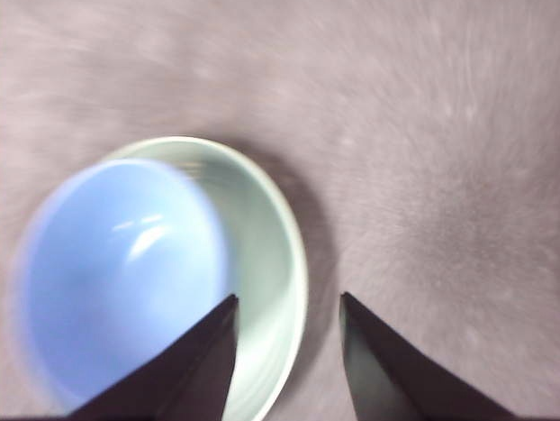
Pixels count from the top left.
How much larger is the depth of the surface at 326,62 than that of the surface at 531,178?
63 millimetres
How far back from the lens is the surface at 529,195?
200 millimetres
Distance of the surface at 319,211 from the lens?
242 millimetres
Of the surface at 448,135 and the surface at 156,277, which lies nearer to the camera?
the surface at 448,135
